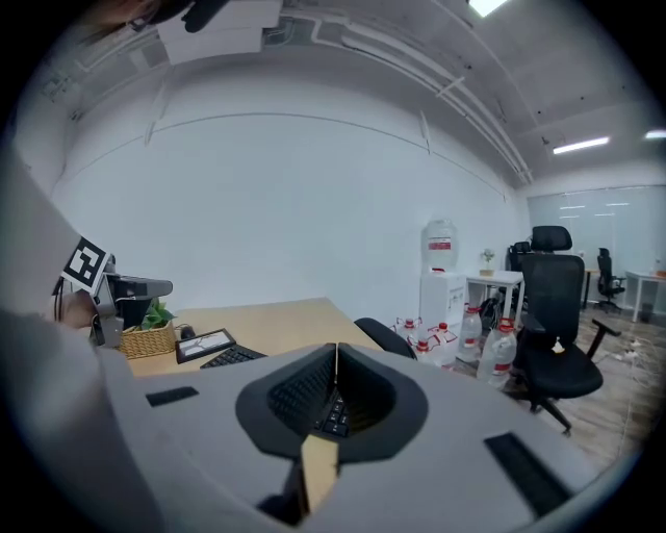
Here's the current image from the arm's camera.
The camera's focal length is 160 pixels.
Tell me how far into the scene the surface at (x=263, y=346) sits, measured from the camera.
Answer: 47.0 cm
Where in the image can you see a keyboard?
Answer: (x=231, y=357)
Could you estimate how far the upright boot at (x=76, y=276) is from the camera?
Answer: not in frame
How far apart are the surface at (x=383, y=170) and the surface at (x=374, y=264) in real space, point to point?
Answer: 73.2 cm
